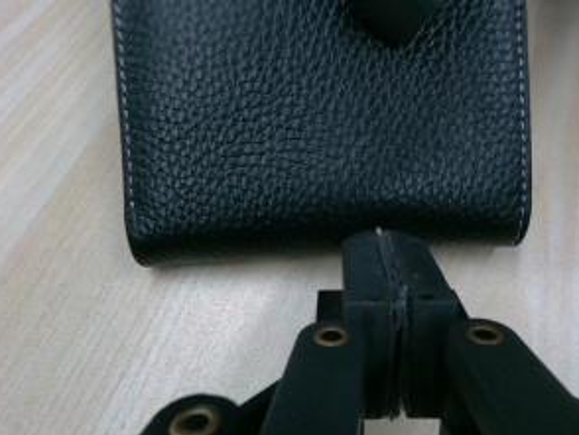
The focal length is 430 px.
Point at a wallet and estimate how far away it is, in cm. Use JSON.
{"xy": [310, 132], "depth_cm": 10.8}
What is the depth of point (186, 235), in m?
0.107
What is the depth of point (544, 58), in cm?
14.9
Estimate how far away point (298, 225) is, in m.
0.108
